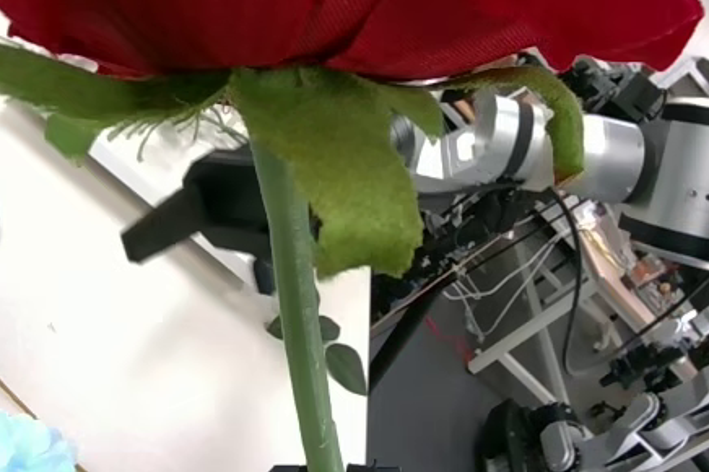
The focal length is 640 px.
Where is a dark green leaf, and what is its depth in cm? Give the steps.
Position in the image: (340, 363)
Endpoints: (337, 343), (353, 393)
Span in pixels = √((353 - 337)² + (393 - 343)²) = 52 px
True span ≈ 5.8 cm
Depth = focal length · true span / span in pixels = 640 · 5.8 / 52 = 71.4 cm
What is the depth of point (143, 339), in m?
0.548
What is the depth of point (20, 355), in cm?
45.3
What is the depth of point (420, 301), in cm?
122.0
